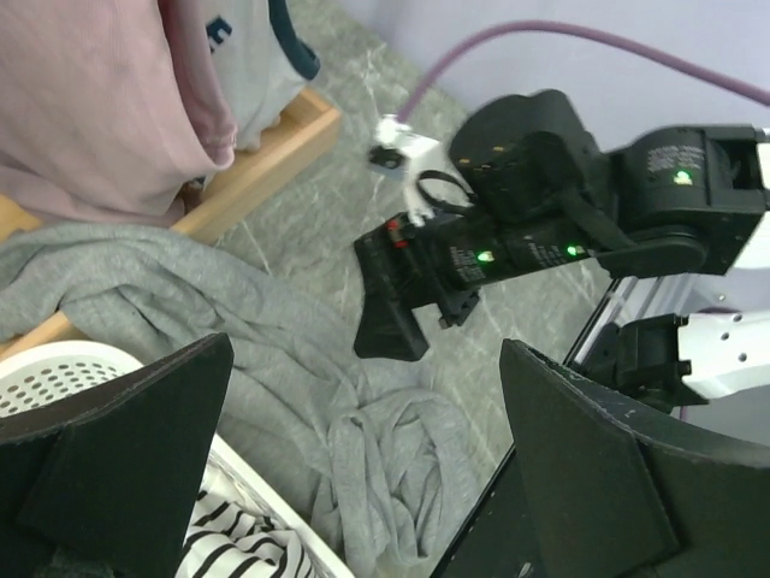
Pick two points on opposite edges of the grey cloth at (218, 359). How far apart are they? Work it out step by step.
Real size ≈ 46.7 cm
Edge pixels: (26, 232), (461, 519)
Size in the image = √((461 - 26)² + (519 - 232)²) = 521 px
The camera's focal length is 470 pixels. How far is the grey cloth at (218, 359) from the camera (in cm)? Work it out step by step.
Distance from the camera = focal length · real size / size in the image = 470 · 46.7 / 521 = 42.1 cm
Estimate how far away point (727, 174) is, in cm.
25.3
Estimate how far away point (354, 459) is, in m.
0.411
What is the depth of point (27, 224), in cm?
46.8
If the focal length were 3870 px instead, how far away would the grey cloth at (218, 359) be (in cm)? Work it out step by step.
Distance from the camera = focal length · real size / size in the image = 3870 · 46.7 / 521 = 346.9 cm
